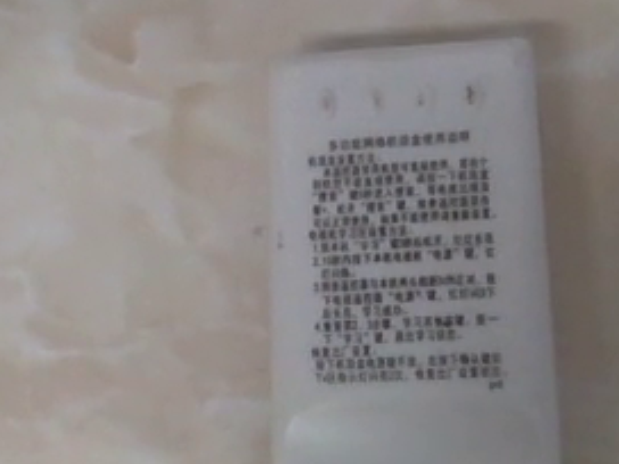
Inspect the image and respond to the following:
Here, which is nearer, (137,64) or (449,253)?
(449,253)

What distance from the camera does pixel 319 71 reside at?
16.3 centimetres

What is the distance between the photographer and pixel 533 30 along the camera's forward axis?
174 mm

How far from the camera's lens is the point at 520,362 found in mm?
145

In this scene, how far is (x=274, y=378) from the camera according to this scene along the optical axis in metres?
0.16

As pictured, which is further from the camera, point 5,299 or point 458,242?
point 5,299

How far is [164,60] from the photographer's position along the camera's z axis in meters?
0.19

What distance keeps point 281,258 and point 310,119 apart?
1.00 inches

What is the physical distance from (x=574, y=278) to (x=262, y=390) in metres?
0.06

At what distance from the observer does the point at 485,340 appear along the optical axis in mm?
146

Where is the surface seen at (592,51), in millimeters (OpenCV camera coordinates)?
(55, -35, 171)

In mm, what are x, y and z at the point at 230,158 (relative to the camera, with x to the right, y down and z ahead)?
(-15, -15, 180)

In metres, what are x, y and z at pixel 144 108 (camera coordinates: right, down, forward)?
(-0.034, -0.025, 0.185)

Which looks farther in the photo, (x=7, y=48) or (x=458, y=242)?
(x=7, y=48)

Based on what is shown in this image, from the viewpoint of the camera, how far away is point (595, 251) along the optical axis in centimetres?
16.4

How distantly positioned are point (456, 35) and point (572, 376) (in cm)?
7.0

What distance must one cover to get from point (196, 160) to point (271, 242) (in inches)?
1.25

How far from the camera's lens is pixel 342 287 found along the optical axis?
152 millimetres

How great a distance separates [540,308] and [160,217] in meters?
0.08

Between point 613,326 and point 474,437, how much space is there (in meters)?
0.04

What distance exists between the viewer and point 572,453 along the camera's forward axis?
158 millimetres
